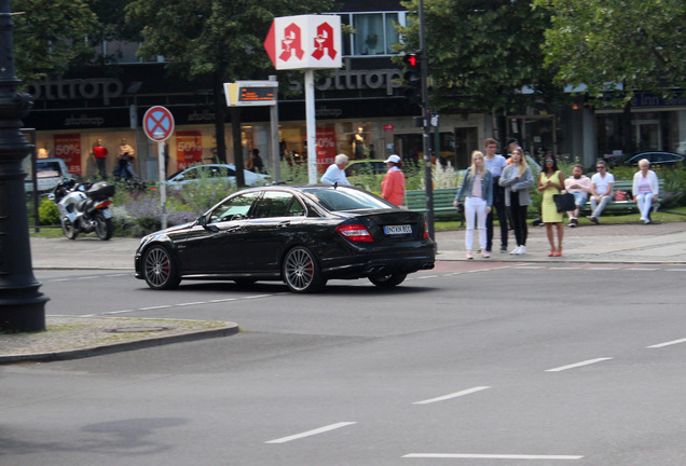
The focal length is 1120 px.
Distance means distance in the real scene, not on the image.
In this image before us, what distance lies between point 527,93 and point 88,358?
39.7 meters

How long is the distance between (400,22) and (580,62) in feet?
71.3

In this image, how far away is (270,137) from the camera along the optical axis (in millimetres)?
53969

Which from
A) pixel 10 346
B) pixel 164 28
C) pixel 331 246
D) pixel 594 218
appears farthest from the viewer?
pixel 164 28

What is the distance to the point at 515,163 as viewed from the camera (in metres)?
19.5

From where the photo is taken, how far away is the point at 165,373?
949 centimetres

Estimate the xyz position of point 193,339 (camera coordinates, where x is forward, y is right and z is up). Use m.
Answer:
(11.24, -1.50, -1.07)

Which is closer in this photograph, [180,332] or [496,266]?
[180,332]

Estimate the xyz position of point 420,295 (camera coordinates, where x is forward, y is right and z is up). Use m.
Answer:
(14.90, 1.03, -0.83)

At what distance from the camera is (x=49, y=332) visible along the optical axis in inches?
449

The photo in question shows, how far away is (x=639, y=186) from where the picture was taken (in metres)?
24.8

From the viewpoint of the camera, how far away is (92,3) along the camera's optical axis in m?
47.9

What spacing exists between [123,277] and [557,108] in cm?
3861

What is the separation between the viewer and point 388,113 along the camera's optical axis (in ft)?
177

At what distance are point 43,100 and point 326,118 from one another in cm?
1309

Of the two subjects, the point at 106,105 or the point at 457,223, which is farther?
the point at 106,105

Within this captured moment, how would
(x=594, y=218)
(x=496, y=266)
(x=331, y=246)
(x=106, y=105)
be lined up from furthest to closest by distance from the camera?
(x=106, y=105)
(x=594, y=218)
(x=496, y=266)
(x=331, y=246)

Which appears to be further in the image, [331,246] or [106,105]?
[106,105]

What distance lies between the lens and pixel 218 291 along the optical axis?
1653 centimetres

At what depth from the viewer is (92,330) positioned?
38.1ft

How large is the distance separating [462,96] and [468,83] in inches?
34.3

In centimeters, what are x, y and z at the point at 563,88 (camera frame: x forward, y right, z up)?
(4775, 944, 616)

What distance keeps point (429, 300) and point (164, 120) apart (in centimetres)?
1008
